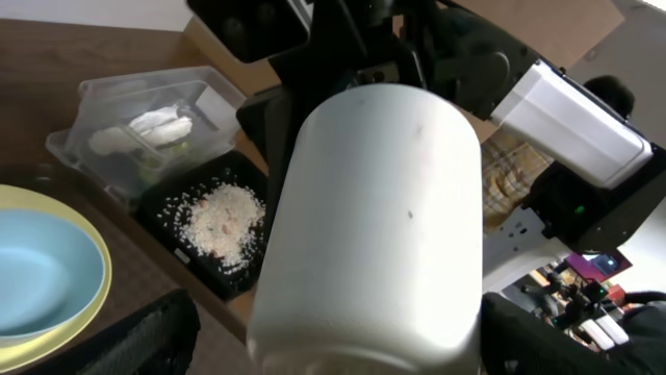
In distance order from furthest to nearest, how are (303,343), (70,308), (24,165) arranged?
(24,165), (70,308), (303,343)

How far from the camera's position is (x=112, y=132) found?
0.471m

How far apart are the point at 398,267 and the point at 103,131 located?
1.689 ft

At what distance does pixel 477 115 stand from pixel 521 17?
2.546 feet

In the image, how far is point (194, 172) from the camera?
1.864 feet

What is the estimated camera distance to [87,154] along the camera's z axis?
443 mm

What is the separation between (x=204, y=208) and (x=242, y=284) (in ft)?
0.457

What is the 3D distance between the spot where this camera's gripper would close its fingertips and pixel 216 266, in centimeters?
43.1

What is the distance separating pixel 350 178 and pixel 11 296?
0.367 meters

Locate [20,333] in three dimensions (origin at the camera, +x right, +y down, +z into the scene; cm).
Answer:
(-26.7, 12.3, 28.4)

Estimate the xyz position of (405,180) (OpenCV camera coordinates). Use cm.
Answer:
(1.9, -0.2, 9.4)

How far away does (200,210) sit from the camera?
53.2cm

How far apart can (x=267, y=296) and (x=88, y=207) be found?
16.85 inches

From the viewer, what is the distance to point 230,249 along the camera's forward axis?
1.715 feet

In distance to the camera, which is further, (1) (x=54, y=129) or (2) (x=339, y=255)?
(1) (x=54, y=129)

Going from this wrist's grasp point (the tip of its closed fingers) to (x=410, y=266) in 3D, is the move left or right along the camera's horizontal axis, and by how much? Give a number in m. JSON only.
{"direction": "right", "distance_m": 0.019}

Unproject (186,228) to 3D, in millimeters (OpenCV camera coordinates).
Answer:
(-217, 60, 492)

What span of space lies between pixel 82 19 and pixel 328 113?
0.767m

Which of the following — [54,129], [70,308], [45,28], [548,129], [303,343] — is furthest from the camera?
[45,28]

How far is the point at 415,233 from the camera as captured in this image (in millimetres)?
86

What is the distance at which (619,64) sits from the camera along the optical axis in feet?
10.446

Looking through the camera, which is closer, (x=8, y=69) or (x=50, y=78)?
(x=8, y=69)

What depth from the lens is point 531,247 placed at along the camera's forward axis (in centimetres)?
38.4

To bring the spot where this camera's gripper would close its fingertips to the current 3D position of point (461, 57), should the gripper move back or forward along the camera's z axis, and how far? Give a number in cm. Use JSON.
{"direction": "forward", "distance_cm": 13.0}

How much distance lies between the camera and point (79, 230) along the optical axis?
1.086 feet

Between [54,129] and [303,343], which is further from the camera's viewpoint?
[54,129]

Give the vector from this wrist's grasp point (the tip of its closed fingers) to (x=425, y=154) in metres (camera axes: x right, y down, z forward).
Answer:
(0.027, -0.043, 0.005)
